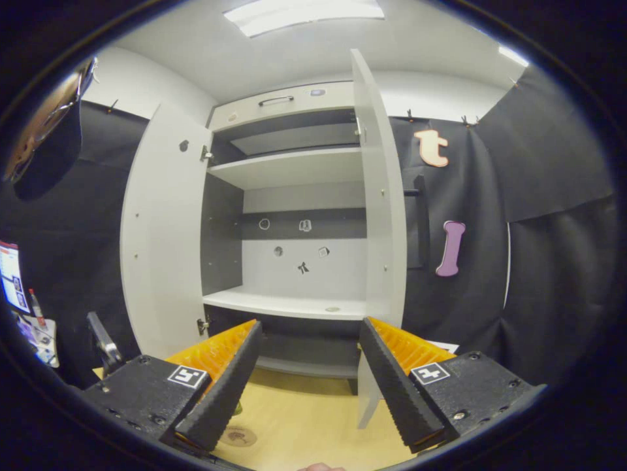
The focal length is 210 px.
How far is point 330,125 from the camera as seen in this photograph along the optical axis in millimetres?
580

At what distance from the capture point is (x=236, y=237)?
75.4 cm

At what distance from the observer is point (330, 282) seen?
2.360 feet

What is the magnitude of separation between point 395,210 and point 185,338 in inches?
24.17

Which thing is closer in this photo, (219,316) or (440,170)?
(219,316)

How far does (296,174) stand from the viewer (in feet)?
2.141

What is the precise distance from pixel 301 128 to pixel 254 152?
25.7cm

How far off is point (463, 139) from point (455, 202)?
1.563 feet

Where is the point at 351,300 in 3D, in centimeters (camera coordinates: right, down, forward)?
(11.2, 21.7, 58.4)

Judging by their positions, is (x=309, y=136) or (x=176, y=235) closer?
(x=176, y=235)

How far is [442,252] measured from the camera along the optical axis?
0.852 metres

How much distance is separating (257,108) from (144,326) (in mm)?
752

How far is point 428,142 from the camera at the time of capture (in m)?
0.920

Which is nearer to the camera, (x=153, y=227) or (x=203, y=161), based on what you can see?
(x=153, y=227)

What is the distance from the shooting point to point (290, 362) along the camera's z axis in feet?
1.767

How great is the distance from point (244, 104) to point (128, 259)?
0.619m

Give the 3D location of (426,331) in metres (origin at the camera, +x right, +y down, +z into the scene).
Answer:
(0.597, 0.564, 0.874)

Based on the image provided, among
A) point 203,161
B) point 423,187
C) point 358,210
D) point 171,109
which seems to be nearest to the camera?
point 423,187

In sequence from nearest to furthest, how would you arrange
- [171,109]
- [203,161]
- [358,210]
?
[171,109] < [203,161] < [358,210]

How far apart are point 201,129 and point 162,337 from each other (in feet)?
2.222

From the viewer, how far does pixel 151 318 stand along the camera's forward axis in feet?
1.129

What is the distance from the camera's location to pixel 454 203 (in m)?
0.846

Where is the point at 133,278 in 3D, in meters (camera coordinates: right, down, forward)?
(-0.380, 0.100, 0.313)
